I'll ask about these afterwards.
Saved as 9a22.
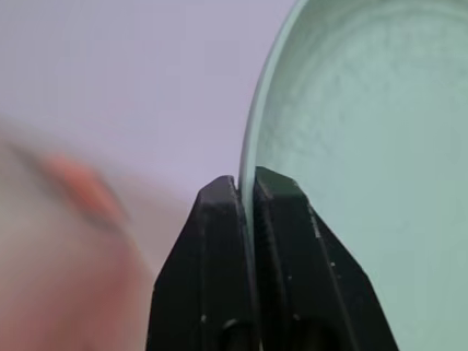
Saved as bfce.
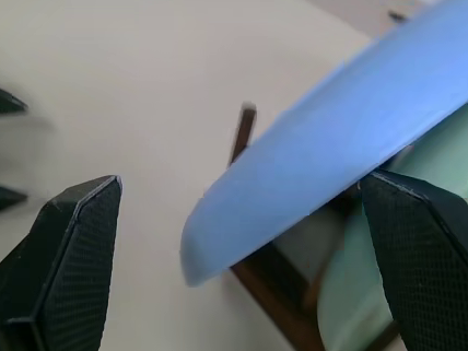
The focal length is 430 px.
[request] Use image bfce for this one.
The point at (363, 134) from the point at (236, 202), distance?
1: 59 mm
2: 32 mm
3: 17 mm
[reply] 2: 32 mm
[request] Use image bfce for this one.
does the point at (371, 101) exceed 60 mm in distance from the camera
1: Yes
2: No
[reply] 1: Yes
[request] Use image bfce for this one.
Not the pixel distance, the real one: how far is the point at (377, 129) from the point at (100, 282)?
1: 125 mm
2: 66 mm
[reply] 2: 66 mm
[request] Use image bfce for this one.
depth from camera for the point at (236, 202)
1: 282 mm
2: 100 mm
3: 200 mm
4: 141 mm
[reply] 2: 100 mm
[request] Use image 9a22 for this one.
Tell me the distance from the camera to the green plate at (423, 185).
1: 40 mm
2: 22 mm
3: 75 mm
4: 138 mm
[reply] 4: 138 mm
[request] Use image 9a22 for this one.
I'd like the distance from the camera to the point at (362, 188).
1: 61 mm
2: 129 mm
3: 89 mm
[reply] 2: 129 mm
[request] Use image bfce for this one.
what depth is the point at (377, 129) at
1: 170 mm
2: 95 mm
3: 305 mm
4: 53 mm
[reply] 2: 95 mm
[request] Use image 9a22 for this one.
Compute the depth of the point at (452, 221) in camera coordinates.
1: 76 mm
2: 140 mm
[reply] 2: 140 mm
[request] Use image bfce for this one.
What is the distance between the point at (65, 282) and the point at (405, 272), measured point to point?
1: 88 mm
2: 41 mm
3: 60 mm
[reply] 3: 60 mm
